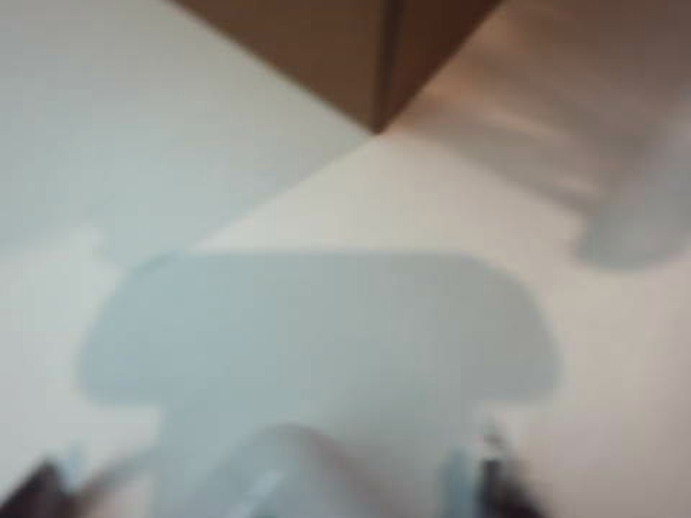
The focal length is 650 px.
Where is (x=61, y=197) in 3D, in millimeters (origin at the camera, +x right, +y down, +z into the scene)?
(-55, -12, 125)

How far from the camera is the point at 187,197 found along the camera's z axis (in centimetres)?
12.5

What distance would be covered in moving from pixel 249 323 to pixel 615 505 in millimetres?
66

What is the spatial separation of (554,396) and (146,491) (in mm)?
69

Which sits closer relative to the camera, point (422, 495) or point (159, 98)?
point (422, 495)

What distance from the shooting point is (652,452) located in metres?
0.109

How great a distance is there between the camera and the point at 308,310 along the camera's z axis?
11.7 centimetres

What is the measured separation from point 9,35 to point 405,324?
10.5 cm

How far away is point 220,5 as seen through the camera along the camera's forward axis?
0.129m

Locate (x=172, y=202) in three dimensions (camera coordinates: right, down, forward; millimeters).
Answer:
(-33, -11, 125)

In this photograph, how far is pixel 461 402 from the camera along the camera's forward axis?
112 mm

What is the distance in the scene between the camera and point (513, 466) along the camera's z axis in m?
0.108

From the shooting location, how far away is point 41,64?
0.446 ft

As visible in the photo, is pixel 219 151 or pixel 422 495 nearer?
pixel 422 495

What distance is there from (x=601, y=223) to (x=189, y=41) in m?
0.092

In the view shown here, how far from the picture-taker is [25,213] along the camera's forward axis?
0.404ft

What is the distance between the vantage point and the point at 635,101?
13.4cm

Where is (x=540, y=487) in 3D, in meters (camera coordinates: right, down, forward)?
(0.031, 0.036, 0.107)

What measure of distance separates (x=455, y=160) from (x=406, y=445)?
55 mm

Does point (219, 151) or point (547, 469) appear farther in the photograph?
point (219, 151)
